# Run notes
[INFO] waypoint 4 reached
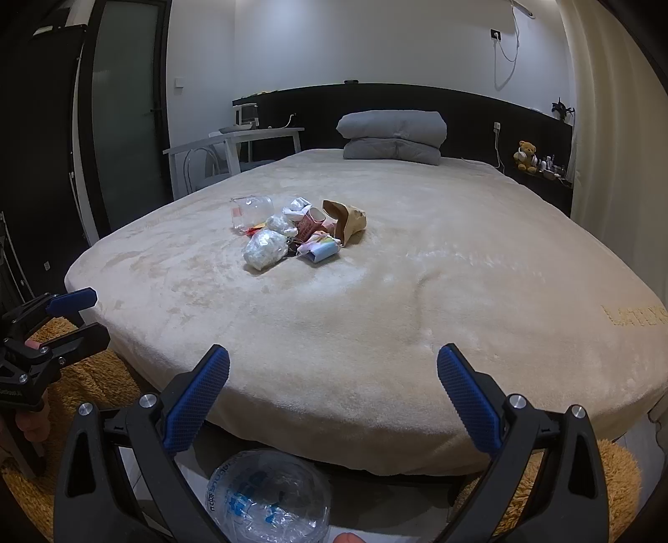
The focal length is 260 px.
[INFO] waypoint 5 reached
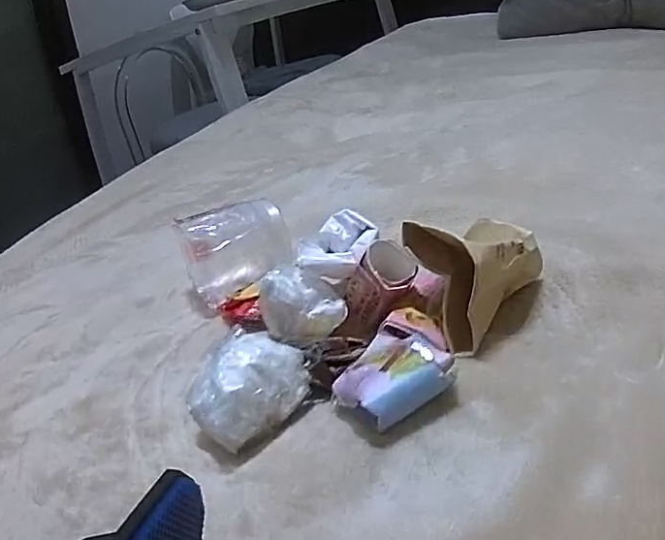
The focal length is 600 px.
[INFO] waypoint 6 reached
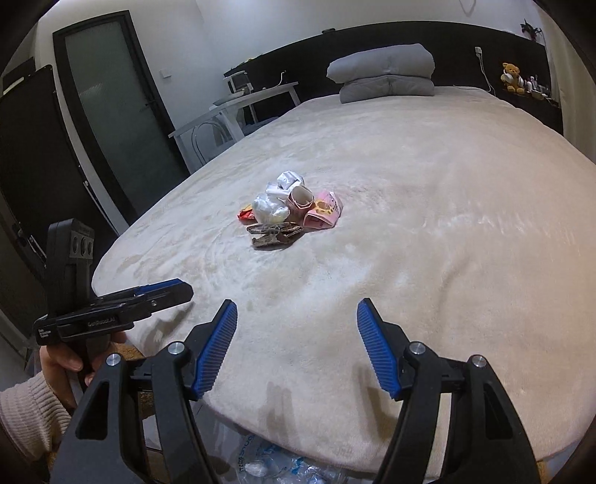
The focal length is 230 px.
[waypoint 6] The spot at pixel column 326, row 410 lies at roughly 14.5 centimetres from the camera.
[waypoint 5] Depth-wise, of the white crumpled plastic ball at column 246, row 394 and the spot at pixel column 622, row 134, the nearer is the white crumpled plastic ball at column 246, row 394.
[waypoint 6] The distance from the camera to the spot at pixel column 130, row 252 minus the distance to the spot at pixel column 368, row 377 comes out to 28.5 centimetres.
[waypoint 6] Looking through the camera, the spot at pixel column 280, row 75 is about 159.3 centimetres away.
